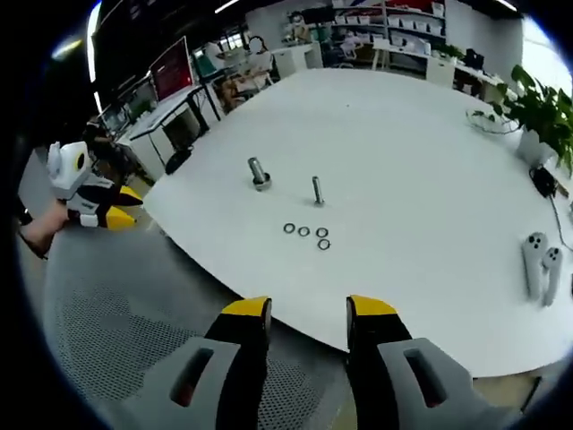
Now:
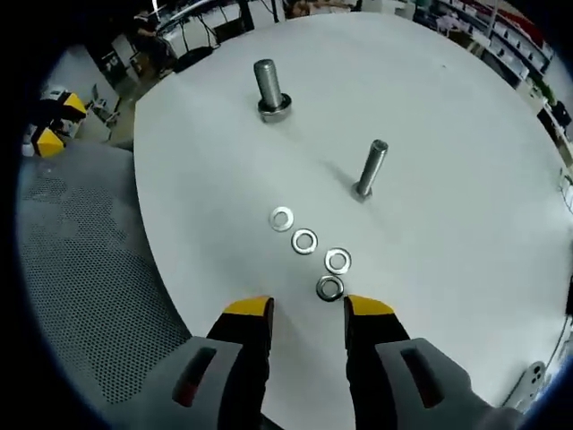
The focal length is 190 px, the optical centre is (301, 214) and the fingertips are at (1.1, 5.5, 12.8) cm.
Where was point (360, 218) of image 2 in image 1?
[323, 213]
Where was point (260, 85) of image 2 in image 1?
[253, 171]
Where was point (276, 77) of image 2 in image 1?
[259, 165]
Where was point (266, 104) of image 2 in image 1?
[258, 180]
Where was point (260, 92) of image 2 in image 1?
[253, 175]
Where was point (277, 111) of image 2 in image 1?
[264, 183]
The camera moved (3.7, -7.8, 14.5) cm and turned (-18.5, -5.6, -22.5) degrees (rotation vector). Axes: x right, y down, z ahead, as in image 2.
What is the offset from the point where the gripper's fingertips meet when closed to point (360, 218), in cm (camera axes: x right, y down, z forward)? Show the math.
Same point in image 1: (323, 213)
Lens distortion: small
With the camera's turn undone = (323, 213) rotated by (18.5, 5.6, 22.5) degrees = (354, 164)
Parallax in y = 164 - 218 = -54 px
Pixels from centre = 164 - 214 = -50 px
Depth = (focal length × move down - pixels from centre × move ahead) / parallax = (190 × (-7.8) - (-50) × 14.5) / (-54) = (-1482 - (-725)) / (-54) = -757 / (-54) = 14.0 cm
Right of the camera ≈ 4.5 cm
Down from the camera ≈ 0.2 cm
From the fingertips = (right, down, depth) - fingertips = (4.5, 0.2, 14.0) - (1.1, 5.5, 12.8) = (3.4, -5.3, 1.2) cm
Between the fingers? no
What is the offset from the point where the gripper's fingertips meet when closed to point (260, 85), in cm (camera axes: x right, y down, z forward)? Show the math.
Same point in image 1: (253, 171)
Lens distortion: too large to triangulate
Estimated depth ≈ 14.1 cm
Right of the camera ≈ -3.7 cm
Down from the camera ≈ -11.8 cm
From the fingertips = (right, down, depth) - fingertips = (-3.7, -11.8, 14.1) - (1.1, 5.5, 12.8) = (-4.8, -17.3, 1.3) cm
Between the fingers? no
